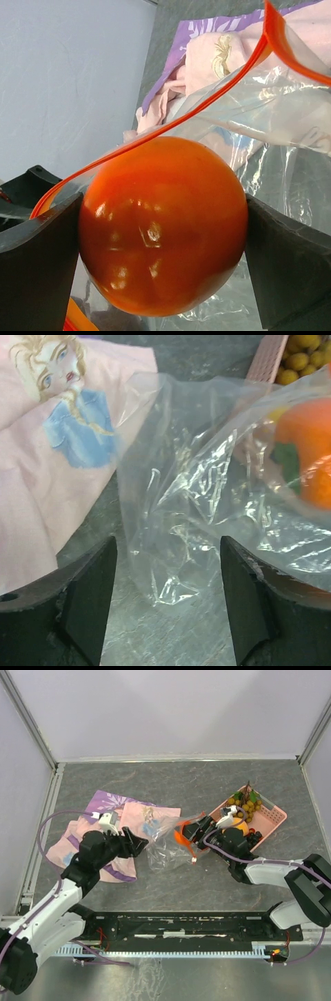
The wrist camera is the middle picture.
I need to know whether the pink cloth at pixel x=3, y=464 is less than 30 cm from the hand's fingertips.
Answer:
yes
